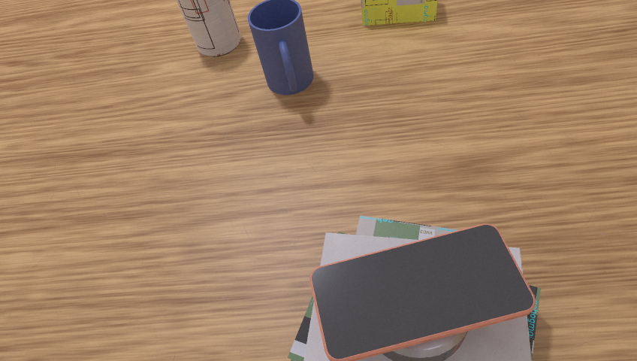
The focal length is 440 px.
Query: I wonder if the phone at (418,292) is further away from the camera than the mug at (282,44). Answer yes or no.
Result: no
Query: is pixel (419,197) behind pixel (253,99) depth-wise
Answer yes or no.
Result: no
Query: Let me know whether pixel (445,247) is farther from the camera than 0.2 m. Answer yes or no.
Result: yes
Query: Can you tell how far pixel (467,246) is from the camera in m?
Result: about 0.340 m
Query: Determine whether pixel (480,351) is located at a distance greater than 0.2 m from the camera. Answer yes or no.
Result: yes
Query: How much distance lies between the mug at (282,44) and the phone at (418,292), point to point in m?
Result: about 0.353 m
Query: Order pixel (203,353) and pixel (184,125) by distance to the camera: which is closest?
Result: pixel (203,353)
